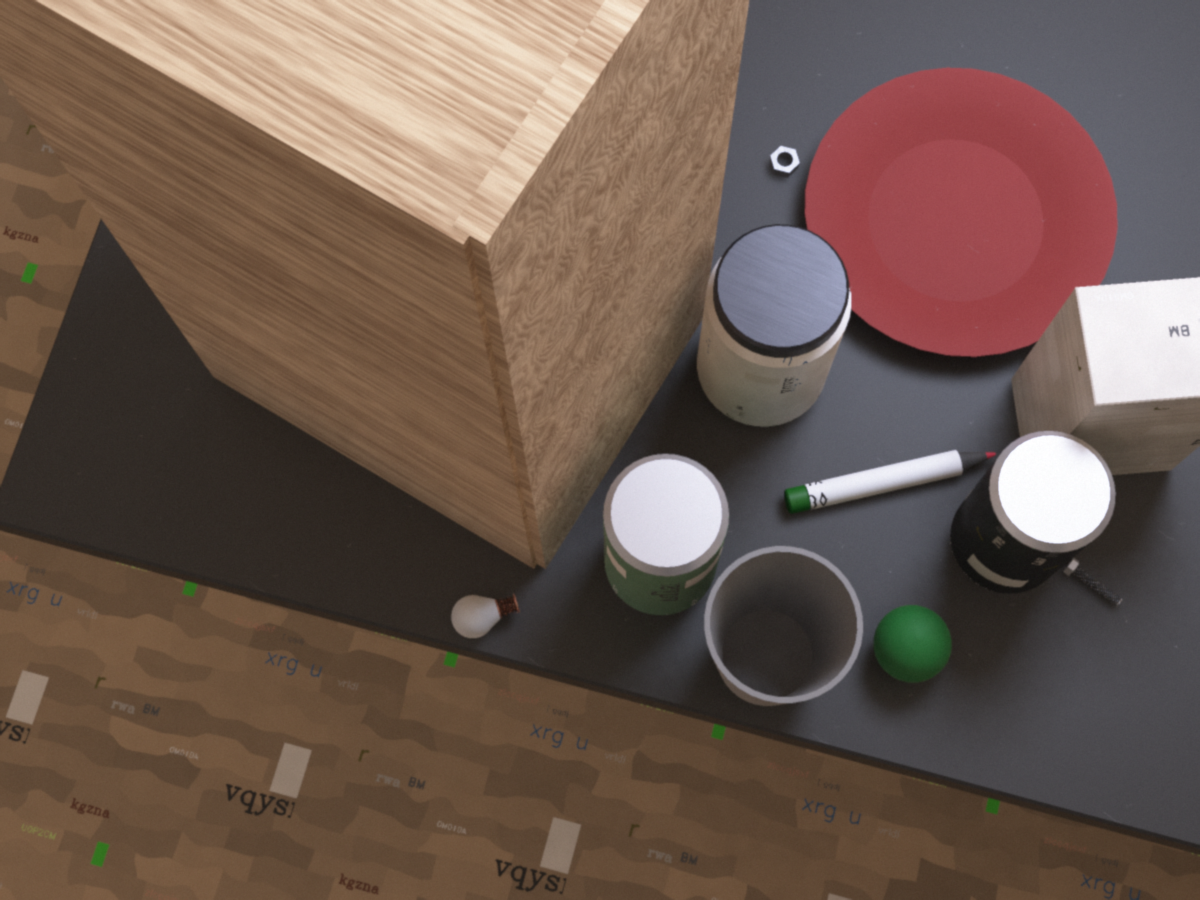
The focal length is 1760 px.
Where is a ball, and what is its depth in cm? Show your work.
Position in the image: (912, 643)
Edge pixels: (885, 616), (939, 670)
Apparent size = sqrt((939 - 885)^2 + (670 - 616)^2) = 76 px
True size ≈ 4.2 cm
Depth = focal length * true size / apparent size = 1760 * 4.2 / 76 = 97.3 cm
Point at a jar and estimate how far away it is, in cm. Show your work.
Position in the image: (772, 324)
Edge pixels: (705, 300), (836, 349)
Apparent size = sqrt((836 - 705)^2 + (349 - 300)^2) = 140 px
True size ≈ 7.6 cm
Depth = focal length * true size / apparent size = 1760 * 7.6 / 140 = 95.5 cm
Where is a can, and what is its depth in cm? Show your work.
Position in the image: (663, 533)
Edge pixels: (604, 534), (725, 534)
Apparent size = 725 - 604 = 121 px
True size ≈ 6.3 cm
Depth = focal length * true size / apparent size = 1760 * 6.3 / 121 = 91.6 cm
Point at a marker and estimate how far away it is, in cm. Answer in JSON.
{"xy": [881, 480], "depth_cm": 103.7}
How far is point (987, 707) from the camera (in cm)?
101.5
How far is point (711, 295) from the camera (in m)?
0.957
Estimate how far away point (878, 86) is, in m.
1.099
